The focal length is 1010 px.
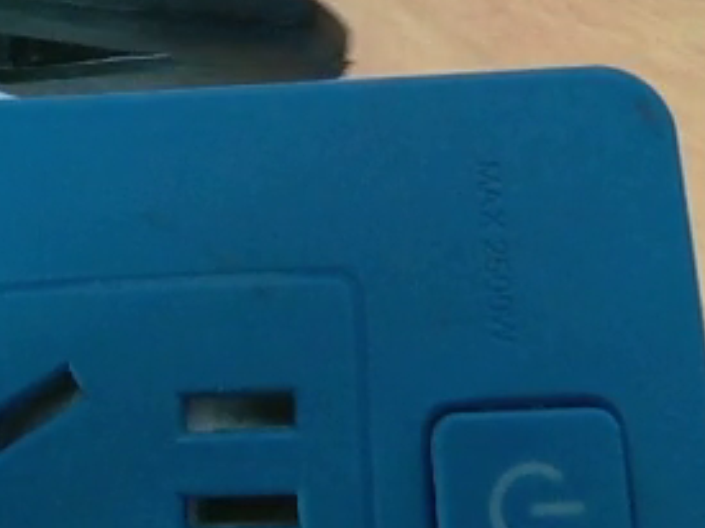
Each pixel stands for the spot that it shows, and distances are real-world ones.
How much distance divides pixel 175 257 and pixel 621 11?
267 millimetres

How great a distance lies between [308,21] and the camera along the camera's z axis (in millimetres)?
101

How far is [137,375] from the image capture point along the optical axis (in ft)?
0.223

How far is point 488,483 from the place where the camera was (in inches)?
2.59

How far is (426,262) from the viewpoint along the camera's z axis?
0.226 feet

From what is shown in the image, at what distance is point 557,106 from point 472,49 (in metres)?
0.297

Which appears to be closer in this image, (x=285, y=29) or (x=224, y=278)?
(x=224, y=278)

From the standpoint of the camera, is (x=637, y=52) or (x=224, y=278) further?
(x=637, y=52)

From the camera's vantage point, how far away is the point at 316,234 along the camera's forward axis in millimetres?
69

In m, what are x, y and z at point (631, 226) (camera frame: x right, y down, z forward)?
(0.019, -0.003, 0.069)

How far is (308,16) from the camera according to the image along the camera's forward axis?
101mm

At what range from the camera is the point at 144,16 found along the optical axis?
98 millimetres

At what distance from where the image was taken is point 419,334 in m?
0.068

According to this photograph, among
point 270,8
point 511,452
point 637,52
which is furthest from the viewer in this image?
point 637,52

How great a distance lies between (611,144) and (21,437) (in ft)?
0.146

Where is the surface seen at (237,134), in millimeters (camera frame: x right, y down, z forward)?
(-8, -9, 70)

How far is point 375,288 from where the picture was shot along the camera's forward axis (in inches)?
2.70

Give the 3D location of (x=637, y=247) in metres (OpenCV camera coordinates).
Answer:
(0.019, -0.001, 0.069)

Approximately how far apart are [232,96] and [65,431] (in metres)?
0.025

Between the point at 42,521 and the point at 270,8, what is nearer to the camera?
the point at 42,521

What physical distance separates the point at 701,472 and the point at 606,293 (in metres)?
0.012

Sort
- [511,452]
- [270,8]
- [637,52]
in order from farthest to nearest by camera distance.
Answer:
[637,52]
[270,8]
[511,452]
